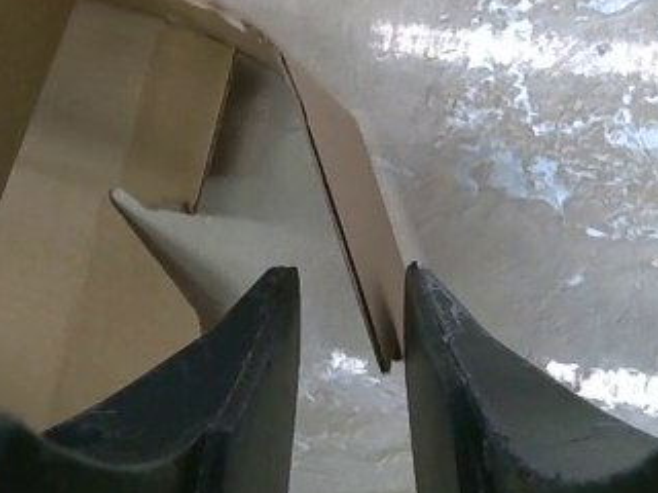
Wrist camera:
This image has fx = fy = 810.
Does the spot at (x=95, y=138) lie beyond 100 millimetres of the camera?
yes
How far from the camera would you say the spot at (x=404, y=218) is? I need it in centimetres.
~20.6 centimetres
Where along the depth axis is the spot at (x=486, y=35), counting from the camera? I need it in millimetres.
~197 millimetres
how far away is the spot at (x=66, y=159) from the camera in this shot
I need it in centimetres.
~21.8 centimetres
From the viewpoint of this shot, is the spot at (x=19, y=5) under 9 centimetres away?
no
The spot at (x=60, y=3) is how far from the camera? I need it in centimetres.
~15.9 centimetres
